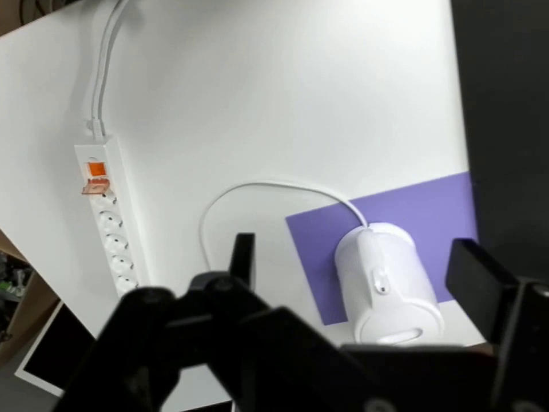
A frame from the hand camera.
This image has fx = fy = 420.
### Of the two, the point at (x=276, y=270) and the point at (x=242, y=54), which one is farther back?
the point at (x=276, y=270)

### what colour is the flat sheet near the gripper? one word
Purple

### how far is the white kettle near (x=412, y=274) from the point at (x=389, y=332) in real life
9.6 centimetres

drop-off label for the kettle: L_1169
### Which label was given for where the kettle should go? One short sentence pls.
The kettle should go to L_1169.

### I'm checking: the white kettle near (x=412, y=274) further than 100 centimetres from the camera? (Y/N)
N

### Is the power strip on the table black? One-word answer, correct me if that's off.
White

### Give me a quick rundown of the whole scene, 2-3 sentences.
A white tabletop holds a white electric kettle partly over a purple sheet, with a thin white cord running from it. A white power strip with an orange switch sits on the left side of the table. Dark gripper parts show along the bottom of the view.

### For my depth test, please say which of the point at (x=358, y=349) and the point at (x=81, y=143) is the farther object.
the point at (x=81, y=143)

